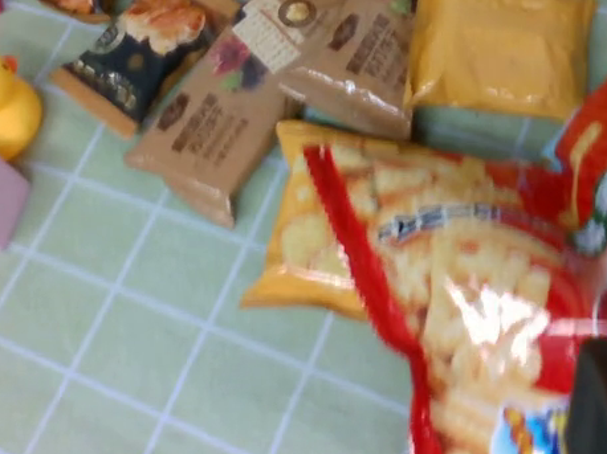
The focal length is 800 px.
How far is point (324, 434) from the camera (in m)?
0.31
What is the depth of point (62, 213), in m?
0.38
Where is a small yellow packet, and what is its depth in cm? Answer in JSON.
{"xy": [497, 50], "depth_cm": 34.2}
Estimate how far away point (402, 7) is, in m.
0.36
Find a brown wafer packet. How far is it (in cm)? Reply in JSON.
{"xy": [212, 136], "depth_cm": 35.7}
